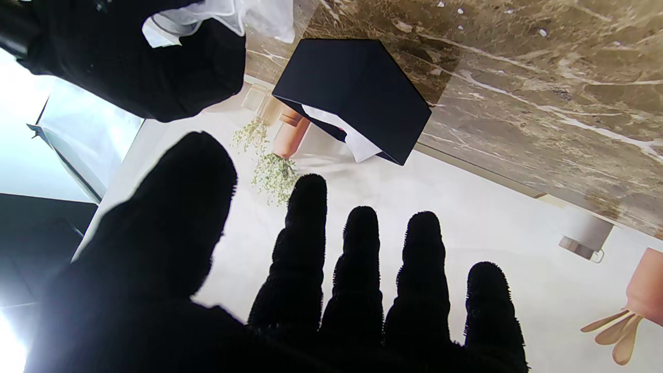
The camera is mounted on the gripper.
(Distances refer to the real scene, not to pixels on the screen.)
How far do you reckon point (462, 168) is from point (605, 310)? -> The distance is about 30.9 centimeters.
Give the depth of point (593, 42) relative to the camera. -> The camera is 14.1 centimeters from point (593, 42).
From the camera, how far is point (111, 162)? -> The depth is 161.9 centimeters.
